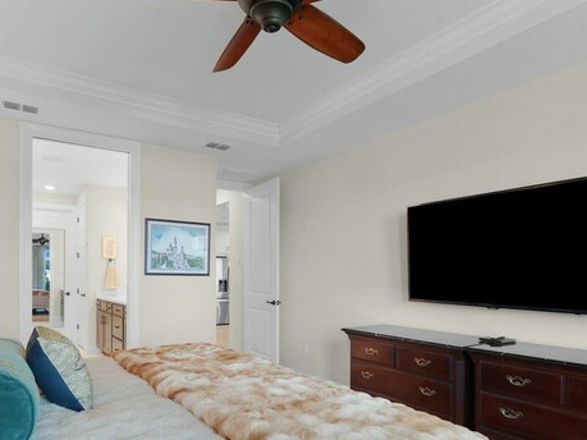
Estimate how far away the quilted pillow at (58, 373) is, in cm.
155.4
